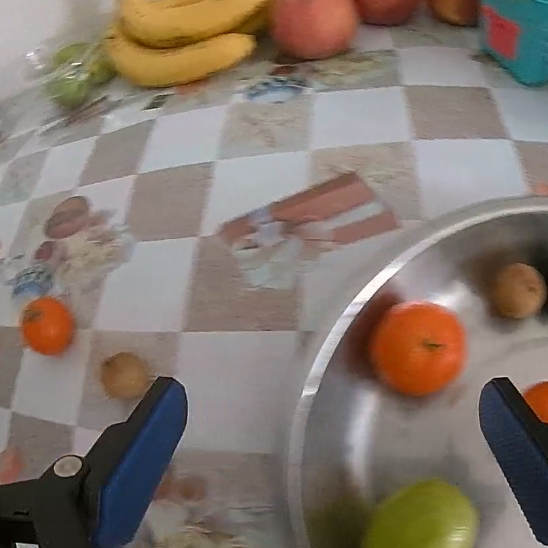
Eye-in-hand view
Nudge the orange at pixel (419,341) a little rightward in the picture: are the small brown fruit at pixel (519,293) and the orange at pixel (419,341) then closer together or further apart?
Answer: closer together
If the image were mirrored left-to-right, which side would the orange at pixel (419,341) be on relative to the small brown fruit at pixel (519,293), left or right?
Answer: right
